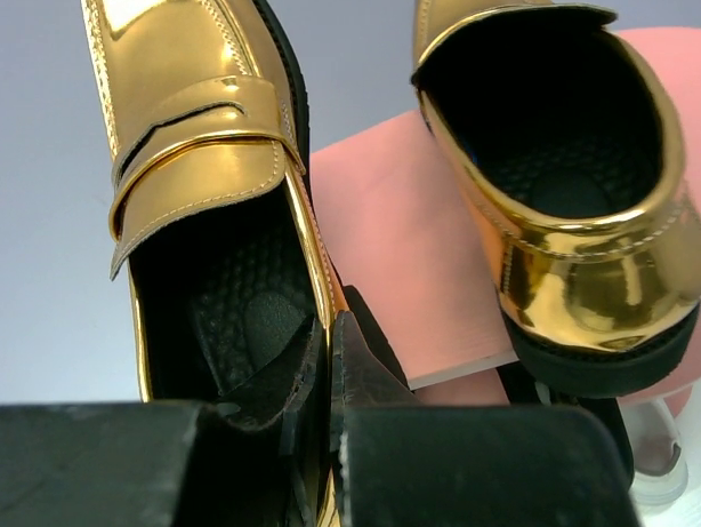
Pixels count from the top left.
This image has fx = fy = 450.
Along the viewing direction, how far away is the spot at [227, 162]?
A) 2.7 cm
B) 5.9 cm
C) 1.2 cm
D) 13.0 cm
D
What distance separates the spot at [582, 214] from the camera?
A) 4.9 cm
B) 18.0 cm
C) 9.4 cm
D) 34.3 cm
B
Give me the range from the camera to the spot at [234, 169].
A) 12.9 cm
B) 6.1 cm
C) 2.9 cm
A
